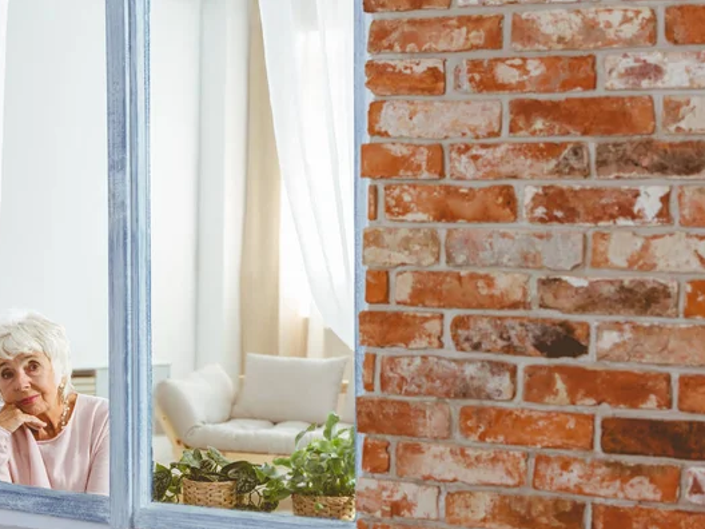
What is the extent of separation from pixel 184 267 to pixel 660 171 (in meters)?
1.24

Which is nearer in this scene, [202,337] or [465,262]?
[465,262]

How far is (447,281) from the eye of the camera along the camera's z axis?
5.31 ft

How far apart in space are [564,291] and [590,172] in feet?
0.67

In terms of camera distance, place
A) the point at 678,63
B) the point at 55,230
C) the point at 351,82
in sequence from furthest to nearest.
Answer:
1. the point at 55,230
2. the point at 351,82
3. the point at 678,63

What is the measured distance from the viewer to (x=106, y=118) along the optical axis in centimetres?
239

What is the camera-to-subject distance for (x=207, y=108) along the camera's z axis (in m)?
2.30

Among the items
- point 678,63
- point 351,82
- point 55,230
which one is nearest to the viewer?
point 678,63

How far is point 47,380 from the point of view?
8.16 feet

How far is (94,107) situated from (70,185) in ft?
0.71

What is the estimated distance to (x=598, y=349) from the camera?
1.56m

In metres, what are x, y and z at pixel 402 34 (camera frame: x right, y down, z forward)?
(0.09, -0.40, 1.63)

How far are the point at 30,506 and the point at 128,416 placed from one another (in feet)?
1.33

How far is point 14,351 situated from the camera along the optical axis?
8.26ft

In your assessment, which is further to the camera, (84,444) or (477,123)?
(84,444)

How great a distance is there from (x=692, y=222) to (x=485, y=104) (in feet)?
1.28

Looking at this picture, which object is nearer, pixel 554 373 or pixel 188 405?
pixel 554 373

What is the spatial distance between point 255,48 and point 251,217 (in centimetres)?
41

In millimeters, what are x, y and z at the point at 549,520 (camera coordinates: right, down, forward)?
(334, 434, 1578)

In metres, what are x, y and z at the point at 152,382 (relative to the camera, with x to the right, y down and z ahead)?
(-0.51, 0.30, 2.36)

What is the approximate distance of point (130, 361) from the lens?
2335 mm

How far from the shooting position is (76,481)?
244 centimetres

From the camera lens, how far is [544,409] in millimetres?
1584
